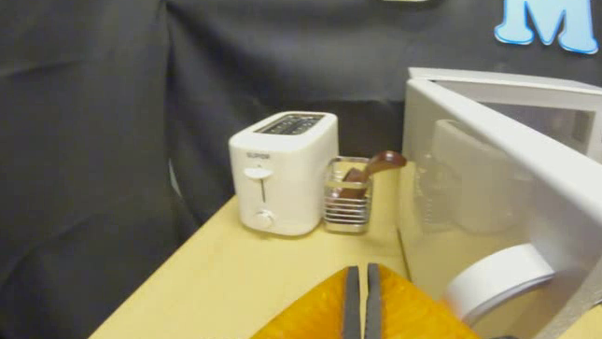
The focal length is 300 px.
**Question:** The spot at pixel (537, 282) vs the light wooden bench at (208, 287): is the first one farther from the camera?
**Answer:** No

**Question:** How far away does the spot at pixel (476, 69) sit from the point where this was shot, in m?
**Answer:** 0.623 m

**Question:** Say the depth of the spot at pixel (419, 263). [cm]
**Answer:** 30.3 cm

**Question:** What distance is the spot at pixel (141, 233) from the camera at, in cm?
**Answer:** 71.9 cm

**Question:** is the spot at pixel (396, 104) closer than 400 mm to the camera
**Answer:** No

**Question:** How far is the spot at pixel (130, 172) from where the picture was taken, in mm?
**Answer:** 676 mm

